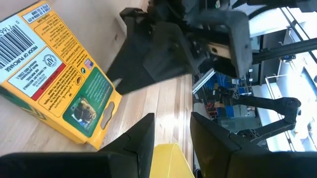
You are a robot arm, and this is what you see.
Along the gripper's axis, how far is the crayon box at x=58, y=74 ahead of the jaws?
2.3 centimeters
To have my jaws aim straight at the crayon box at x=58, y=74, which way in my camera view: up or down?
Up
Determine if the crayon box at x=58, y=74 is positioned left of the end effector. Yes or no?
Yes
